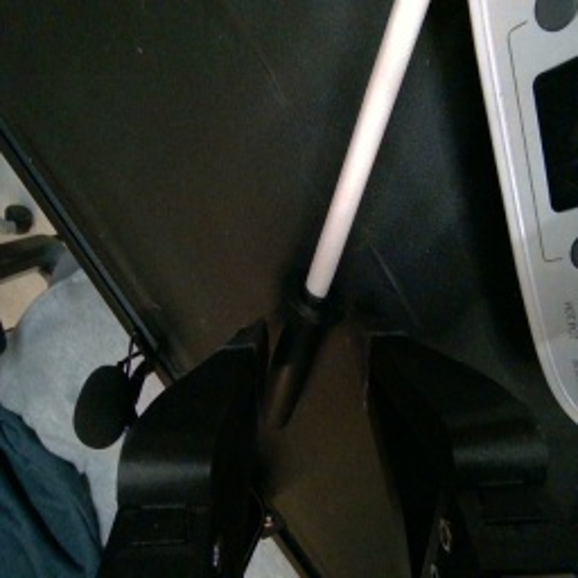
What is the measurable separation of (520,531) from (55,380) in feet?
1.403

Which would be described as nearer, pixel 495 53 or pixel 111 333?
pixel 495 53

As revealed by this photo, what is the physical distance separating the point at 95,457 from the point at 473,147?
0.414 meters

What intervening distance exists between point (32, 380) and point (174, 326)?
307 mm

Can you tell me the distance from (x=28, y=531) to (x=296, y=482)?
1.155 feet

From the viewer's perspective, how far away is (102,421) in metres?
0.170

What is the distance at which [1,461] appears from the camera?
1.261ft

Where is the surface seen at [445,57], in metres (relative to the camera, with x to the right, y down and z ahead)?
(0.051, -0.056, 0.115)

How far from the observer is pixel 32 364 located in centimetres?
38.6

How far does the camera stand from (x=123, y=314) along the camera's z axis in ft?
0.624

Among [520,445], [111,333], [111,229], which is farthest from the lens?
[111,333]

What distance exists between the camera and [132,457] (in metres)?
0.072

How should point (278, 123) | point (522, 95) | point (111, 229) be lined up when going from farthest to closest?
point (111, 229), point (278, 123), point (522, 95)

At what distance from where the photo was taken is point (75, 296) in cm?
37.5

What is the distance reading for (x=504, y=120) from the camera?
9.9cm

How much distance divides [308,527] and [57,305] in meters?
0.335

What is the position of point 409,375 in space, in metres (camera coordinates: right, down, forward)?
(0.031, 0.017, 0.093)

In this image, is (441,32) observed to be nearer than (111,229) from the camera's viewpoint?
Yes

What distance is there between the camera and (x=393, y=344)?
109 mm

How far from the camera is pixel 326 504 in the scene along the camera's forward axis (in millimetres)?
186

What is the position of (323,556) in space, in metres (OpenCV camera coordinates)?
(0.018, 0.113, 0.197)

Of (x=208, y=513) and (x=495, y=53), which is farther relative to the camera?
(x=495, y=53)

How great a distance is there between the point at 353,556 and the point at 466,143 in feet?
0.540
